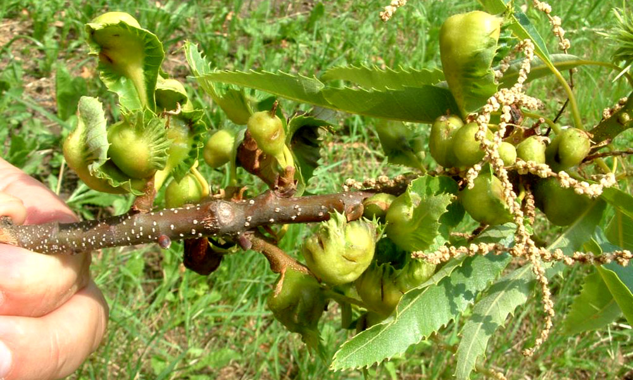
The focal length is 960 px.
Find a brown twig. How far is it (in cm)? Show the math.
Position in the image: (275, 255)
Edge pixels: (248, 237), (311, 274)
Span in the image = √((311 − 248)² + (274 − 237)²) = 73 px
True span ≈ 2.4 cm
Depth = focal length × true span / span in the image = 960 × 2.4 / 73 = 31.6 cm
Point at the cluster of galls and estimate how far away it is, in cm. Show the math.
Position in the image: (510, 151)
Edge pixels: (429, 149), (589, 197)
Span in the image = √((589 − 429)² + (197 − 149)²) = 167 px
True span ≈ 5.0 cm
Depth = focal length × true span / span in the image = 960 × 5.0 / 167 = 28.7 cm
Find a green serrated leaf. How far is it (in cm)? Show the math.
Position in the image: (347, 95)
Edge pixels: (202, 76), (455, 110)
Span in the image = √((455 − 202)² + (110 − 76)²) = 255 px
True span ≈ 8.1 cm
Depth = focal length × true span / span in the image = 960 × 8.1 / 255 = 30.5 cm
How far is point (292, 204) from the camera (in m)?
0.301
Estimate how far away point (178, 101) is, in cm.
30.7
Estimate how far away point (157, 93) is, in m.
0.307
